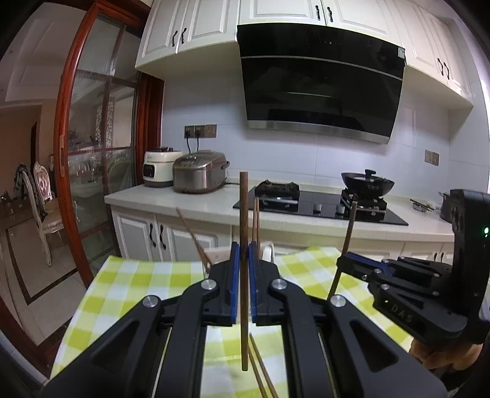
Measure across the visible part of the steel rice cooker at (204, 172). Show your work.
Physical span: about 30.3 cm
Opposite edges: (172, 172), (226, 172)
Apparent span = 226 - 172 = 54 px
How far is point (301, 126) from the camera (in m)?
1.005
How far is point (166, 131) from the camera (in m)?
1.314
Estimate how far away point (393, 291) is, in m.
0.092
